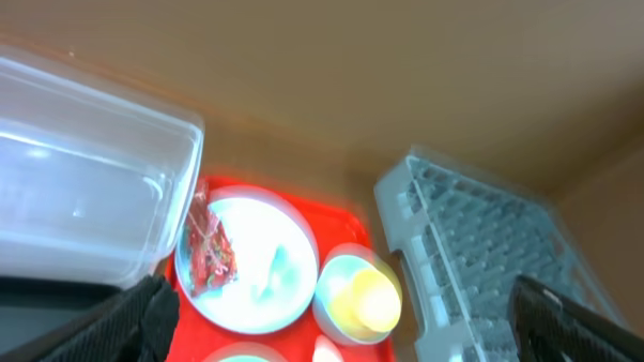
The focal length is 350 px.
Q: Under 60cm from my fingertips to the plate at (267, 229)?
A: yep
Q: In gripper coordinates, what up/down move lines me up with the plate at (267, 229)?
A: down 22.6cm
